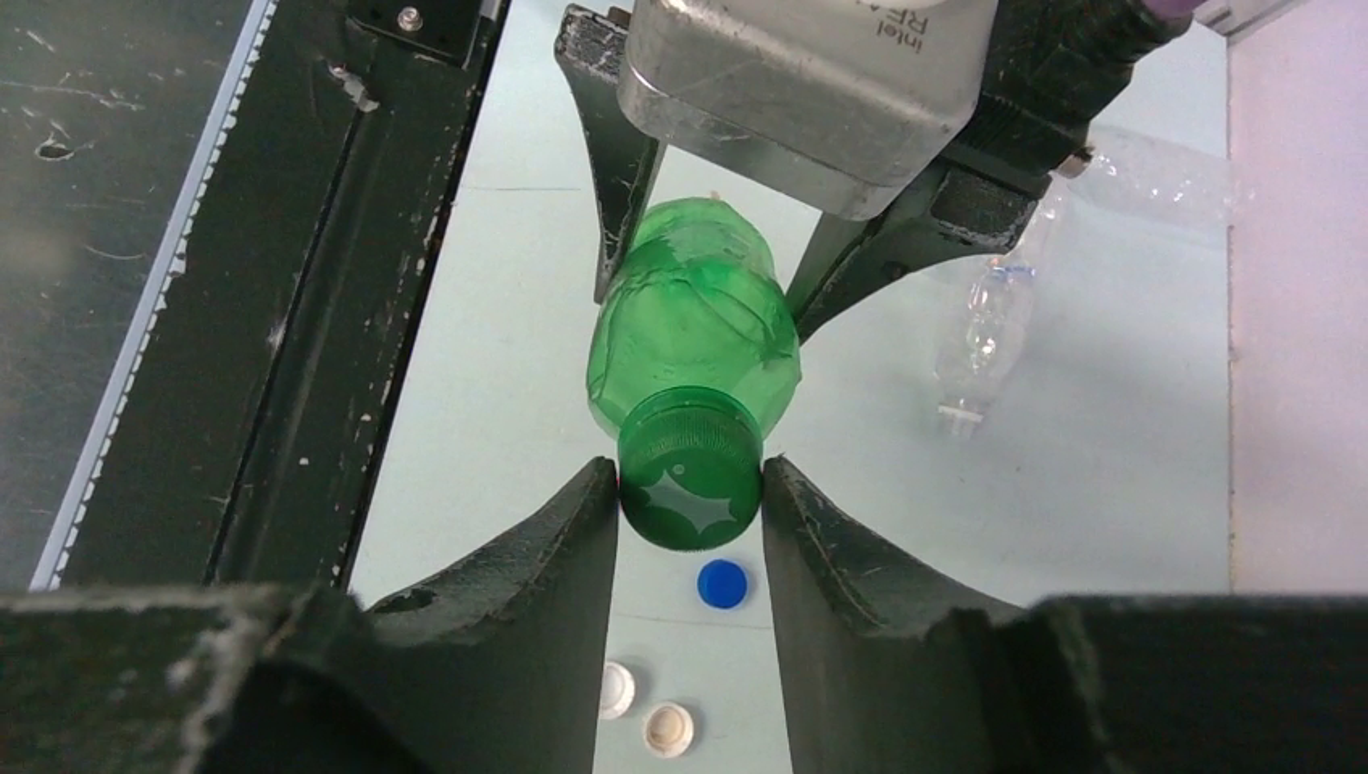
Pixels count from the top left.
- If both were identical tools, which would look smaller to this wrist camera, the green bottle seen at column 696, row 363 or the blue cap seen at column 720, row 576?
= the blue cap
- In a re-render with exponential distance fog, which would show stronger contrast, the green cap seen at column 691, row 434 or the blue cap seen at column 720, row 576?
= the green cap
